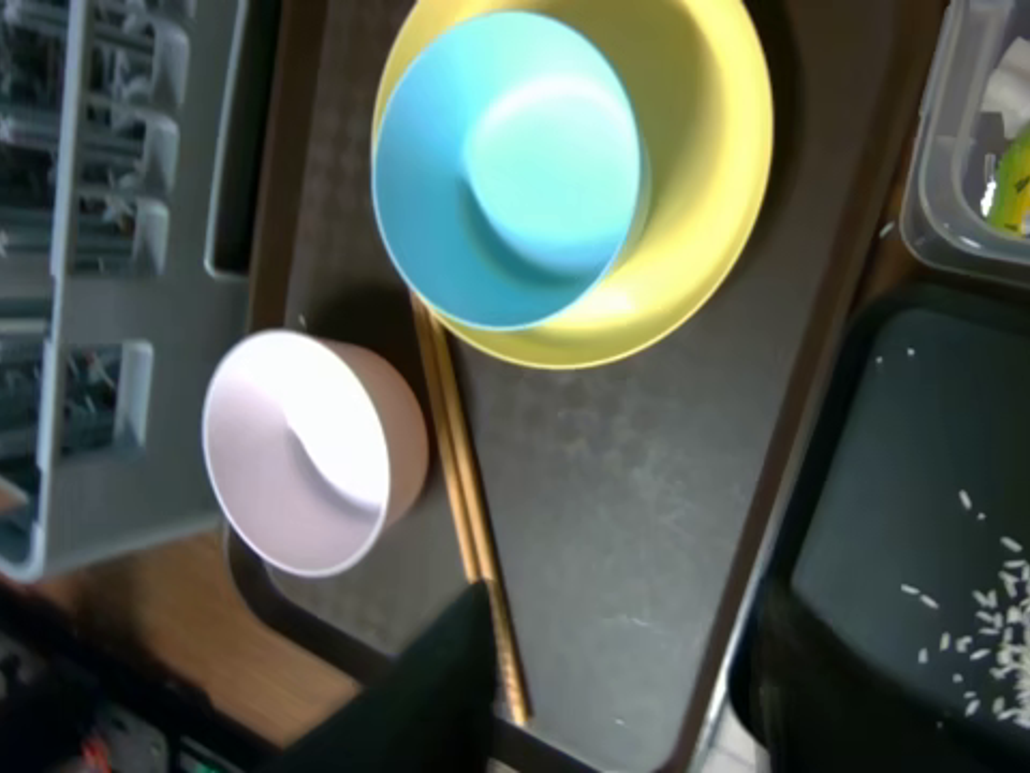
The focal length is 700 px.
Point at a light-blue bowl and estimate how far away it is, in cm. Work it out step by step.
Location: (509, 157)
Edges: (404, 273), (610, 67)
Span in the image = sqrt((610 - 404)**2 + (273 - 67)**2) = 291 px
True span ~ 12.1 cm
Depth = focal length * true span / span in the image = 700 * 12.1 / 291 = 29.1 cm
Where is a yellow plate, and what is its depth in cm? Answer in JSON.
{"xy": [681, 44], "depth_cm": 28.1}
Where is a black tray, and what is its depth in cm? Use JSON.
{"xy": [1024, 394], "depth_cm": 25.5}
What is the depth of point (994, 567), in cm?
26.6
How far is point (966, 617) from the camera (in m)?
0.273
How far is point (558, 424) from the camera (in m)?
0.329
